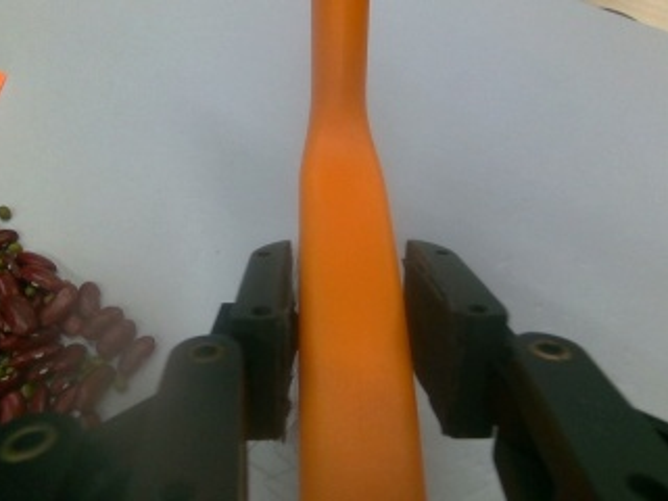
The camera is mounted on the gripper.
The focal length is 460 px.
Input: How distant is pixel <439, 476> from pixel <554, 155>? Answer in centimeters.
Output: It's about 15.0 cm.
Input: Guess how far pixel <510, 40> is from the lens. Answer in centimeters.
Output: About 25.1 cm from the camera.
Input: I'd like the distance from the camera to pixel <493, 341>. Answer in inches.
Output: Somewhere near 2.9 in.
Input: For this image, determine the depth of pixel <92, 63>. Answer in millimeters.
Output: Looks like 222 mm.
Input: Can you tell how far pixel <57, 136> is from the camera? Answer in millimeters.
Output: It's 197 mm away.
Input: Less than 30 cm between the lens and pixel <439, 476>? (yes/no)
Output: Yes.
